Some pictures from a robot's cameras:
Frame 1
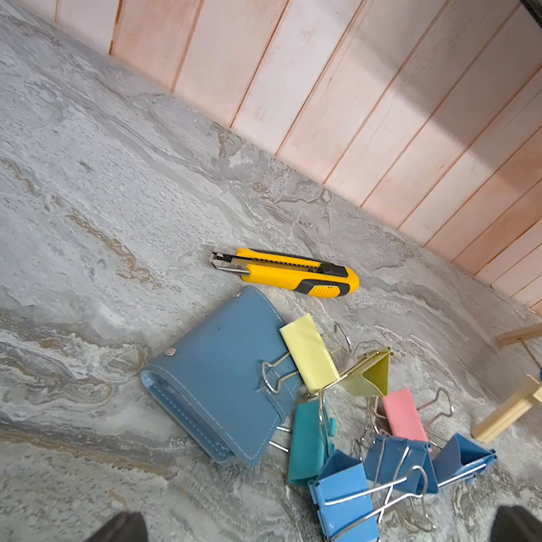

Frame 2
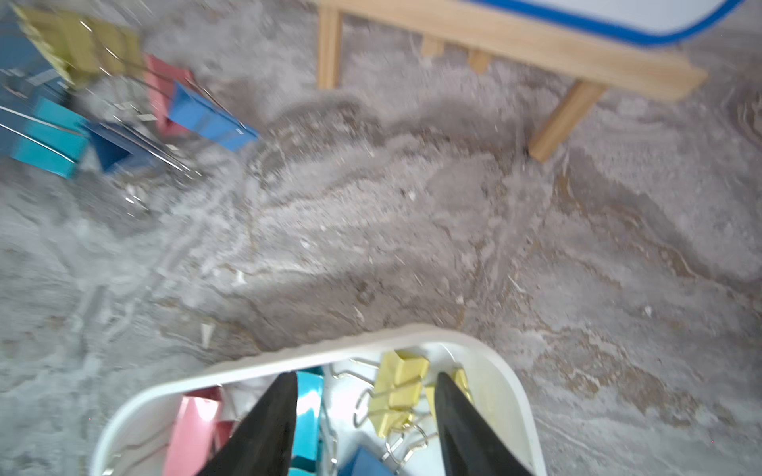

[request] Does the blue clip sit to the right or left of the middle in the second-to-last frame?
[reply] right
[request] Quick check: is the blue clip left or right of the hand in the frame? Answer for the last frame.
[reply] left
